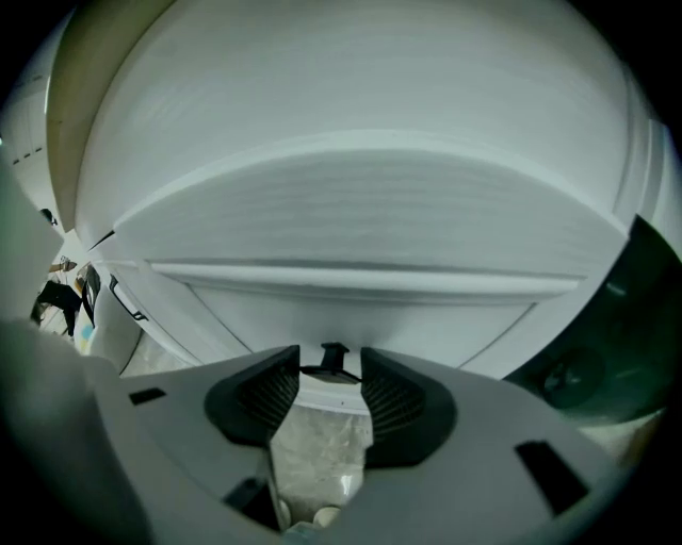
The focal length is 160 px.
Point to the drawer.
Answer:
[351,310]

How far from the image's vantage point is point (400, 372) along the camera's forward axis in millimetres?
60

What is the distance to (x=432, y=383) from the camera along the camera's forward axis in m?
0.048

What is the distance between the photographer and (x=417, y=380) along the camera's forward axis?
51 mm
